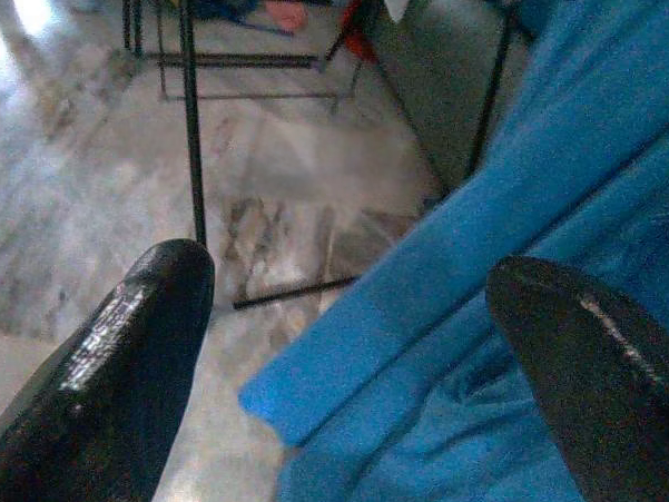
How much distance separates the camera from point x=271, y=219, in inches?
40 inches
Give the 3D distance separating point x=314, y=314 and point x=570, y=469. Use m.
0.83 metres
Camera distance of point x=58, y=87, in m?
1.08 metres
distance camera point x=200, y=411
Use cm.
74 centimetres
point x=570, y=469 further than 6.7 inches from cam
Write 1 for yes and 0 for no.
0
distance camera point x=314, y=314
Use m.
0.89 metres
